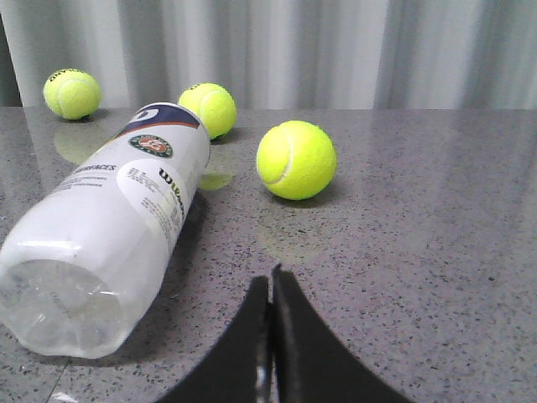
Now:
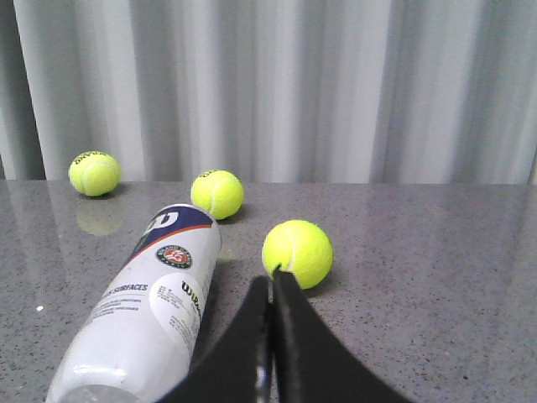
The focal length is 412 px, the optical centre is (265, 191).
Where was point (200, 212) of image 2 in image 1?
[185, 112]
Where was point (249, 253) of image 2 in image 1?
[243, 169]
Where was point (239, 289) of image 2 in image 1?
[231, 200]
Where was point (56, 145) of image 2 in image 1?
[30, 68]
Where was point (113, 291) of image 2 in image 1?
[75, 172]
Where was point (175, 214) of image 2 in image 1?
[155, 110]
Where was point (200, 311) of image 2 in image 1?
[183, 206]
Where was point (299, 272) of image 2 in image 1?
[298, 175]
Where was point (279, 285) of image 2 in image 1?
on the gripper
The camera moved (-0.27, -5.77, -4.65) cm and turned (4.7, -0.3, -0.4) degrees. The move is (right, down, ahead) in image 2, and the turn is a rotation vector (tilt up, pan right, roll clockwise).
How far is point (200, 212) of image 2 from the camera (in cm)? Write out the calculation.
Same point in image 1: (185, 112)
Lens distortion: small
Without the rotation = (185, 112) rotated by (-4.7, 0.3, 0.4) degrees = (189, 146)
Shift in y = 146 - 212 = -66 px
Pixels from centre = 146 - 191 = -45 px
Depth = (focal length * move down - pixels from centre * move ahead) / shift = (412 * (-5.77) - (-45) * (-4.65)) / (-66) = (-2377.24 - 209.25) / (-66) = -2586.49 / (-66) = 39.2 cm
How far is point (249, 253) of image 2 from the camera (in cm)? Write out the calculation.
Same point in image 1: (243, 169)
Lens distortion: small
Without the rotation = (243, 169) rotated by (-4.7, 0.3, 0.4) degrees = (245, 203)
Shift in y = 203 - 253 = -50 px
Pixels from centre = 203 - 191 = 12 px
Depth = (focal length * move down - pixels from centre * move ahead) / shift = (412 * (-5.77) - 12 * (-4.65)) / (-50) = (-2377.24 - (-55.8)) / (-50) = -2321.44 / (-50) = 46.4 cm
